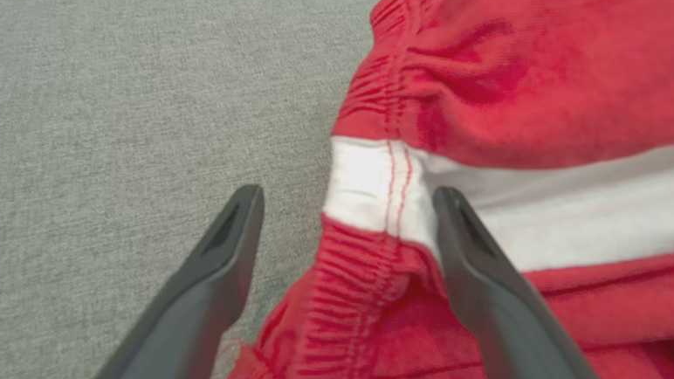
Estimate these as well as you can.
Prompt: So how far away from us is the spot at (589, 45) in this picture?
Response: 95 millimeters

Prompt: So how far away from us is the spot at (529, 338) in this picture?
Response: 67 millimeters

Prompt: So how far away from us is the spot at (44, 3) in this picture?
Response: 222 millimeters

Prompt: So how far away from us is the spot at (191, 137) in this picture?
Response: 166 millimeters

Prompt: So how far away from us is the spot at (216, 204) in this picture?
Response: 149 millimeters

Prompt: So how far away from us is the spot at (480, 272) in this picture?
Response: 78 millimeters

